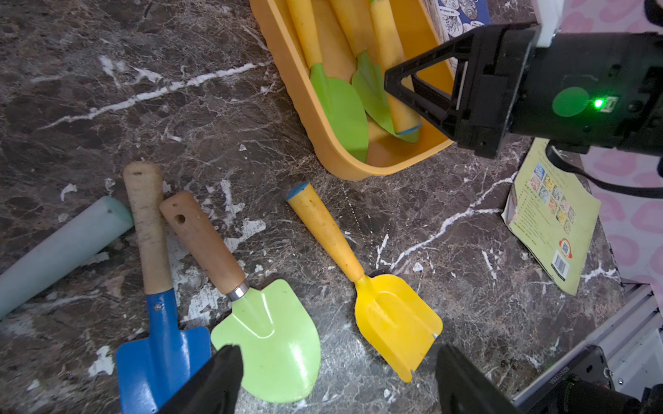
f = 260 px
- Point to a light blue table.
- I can't spot any light blue table.
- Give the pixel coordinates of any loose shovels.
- (393, 326)
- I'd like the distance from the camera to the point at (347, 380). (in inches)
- Its depth is about 9.7 inches.
